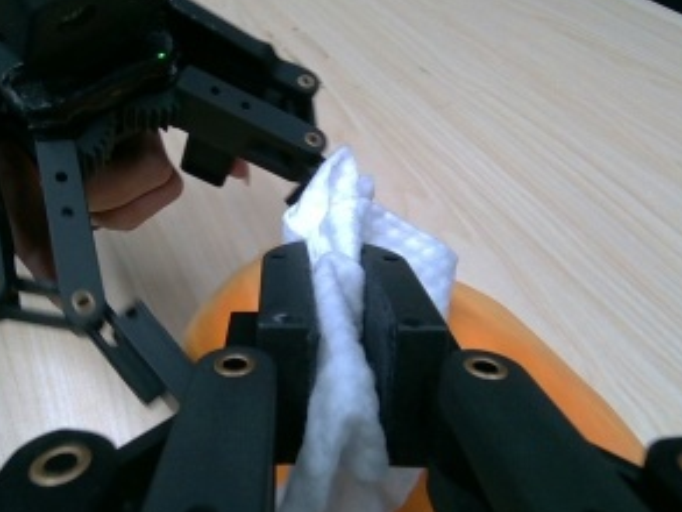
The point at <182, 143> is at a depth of 329 millimeters.
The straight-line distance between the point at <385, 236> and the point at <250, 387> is 74 millimeters.
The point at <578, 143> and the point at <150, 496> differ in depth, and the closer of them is the point at <150, 496>.
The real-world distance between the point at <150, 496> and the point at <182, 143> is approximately 313 millimeters.
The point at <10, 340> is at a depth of 230 millimeters.
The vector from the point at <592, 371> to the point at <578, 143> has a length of 173 millimeters.
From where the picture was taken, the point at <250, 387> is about 63 millimeters away.
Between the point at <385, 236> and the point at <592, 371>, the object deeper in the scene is the point at <592, 371>.
